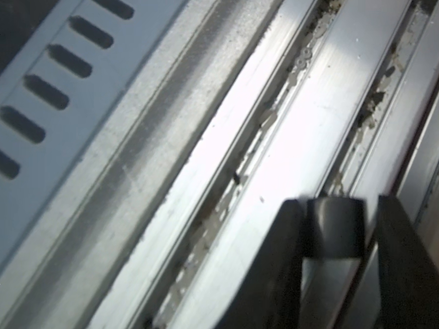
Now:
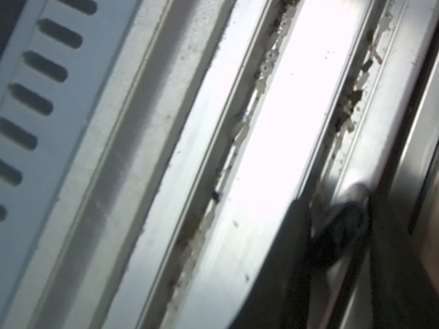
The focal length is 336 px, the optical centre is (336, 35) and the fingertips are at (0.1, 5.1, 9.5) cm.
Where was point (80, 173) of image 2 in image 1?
[110, 136]
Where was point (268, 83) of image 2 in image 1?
[300, 77]
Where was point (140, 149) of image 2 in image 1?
[177, 118]
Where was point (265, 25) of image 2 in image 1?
[304, 26]
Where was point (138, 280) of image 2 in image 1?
[150, 253]
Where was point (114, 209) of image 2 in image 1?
[140, 174]
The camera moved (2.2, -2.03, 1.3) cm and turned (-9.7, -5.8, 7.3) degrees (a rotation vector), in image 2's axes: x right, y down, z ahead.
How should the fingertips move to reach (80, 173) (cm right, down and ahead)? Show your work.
Match in image 1: (110, 136)
Lens distortion: small
Without the rotation = (110, 136) rotated by (9.7, 5.8, -7.3) degrees = (174, 96)
Shift in x = 174 − 80 = 94 px
Pixels from centre = 174 − 336 = -162 px
Depth = (focal length × move right − pixels from centre × move ahead) ÷ shift = (336 × 2.2 − (-162) × 1.3) ÷ 94 = (739.2 − (-210.6)) ÷ 94 = 949.8 ÷ 94 = 10.1 cm
Right of the camera ≈ -7.7 cm
Down from the camera ≈ 3.9 cm
Offset = (right, down, depth) − fingertips = (-7.7, 3.9, 10.1) − (0.1, 5.1, 9.5) = (-7.8, -1.2, 0.6) cm
Between the fingers? no
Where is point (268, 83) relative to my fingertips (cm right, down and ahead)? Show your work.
Match in image 1: (300, 77)
Lens distortion: small
Without the rotation = (300, 77) rotated by (9.7, 5.8, -7.3) degrees = (336, 22)
Shift in x = 336 − 268 = 68 px
Pixels from centre = 336 − 336 = 0 px
Depth = (focal length × move right − pixels from centre × move ahead) ÷ shift = (336 × 2.2 − 0 × 1.3) ÷ 68 = (739.2 − 0) ÷ 68 = 739.2 ÷ 68 = 10.9 cm
Right of the camera = (x − centre x) × depth ÷ focal length = (268 − 336) × 10.9 ÷ 336 = -2.2 cm
Down from the camera = (y − centre y) × depth ÷ focal length = (83 − 35) × 10.9 ÷ 336 = 1.6 cm
Offset = (right, down, depth) − fingertips = (-2.2, 1.6, 10.9) − (0.1, 5.1, 9.5) = (-2.3, -3.5, 1.4) cm
Between the fingers? no
